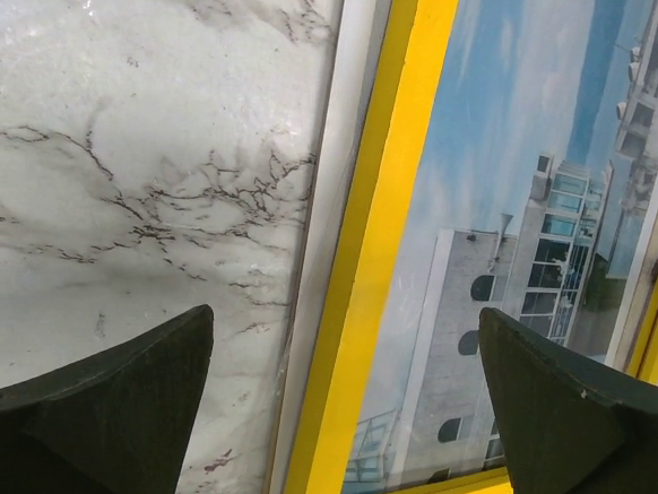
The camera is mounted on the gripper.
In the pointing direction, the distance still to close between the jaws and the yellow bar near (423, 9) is 11 cm.
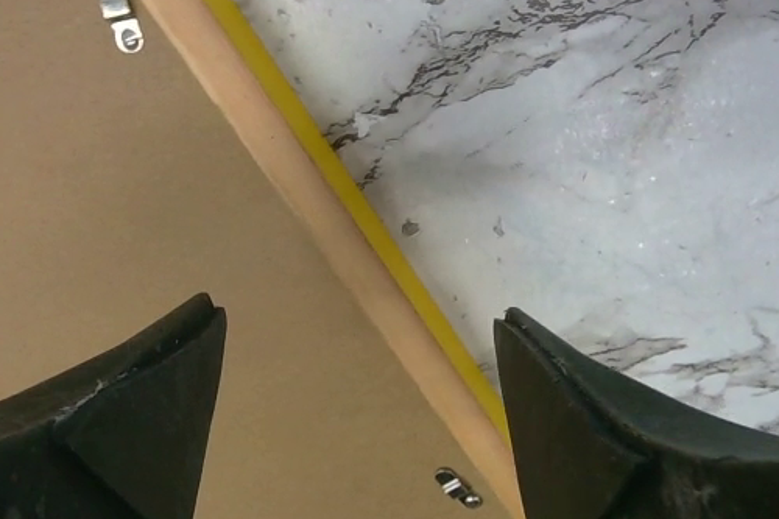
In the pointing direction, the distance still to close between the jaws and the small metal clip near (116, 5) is 9 cm.
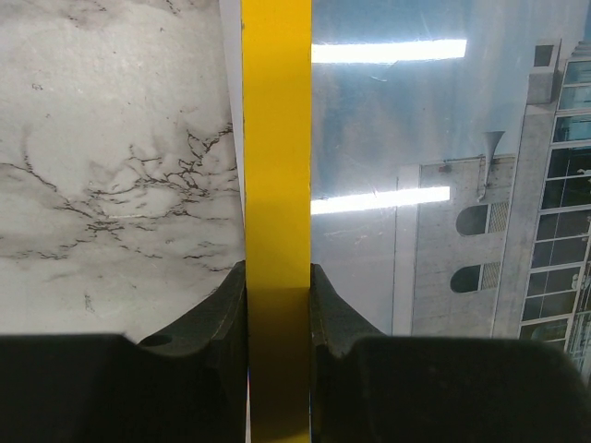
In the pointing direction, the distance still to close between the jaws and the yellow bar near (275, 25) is 2 cm.
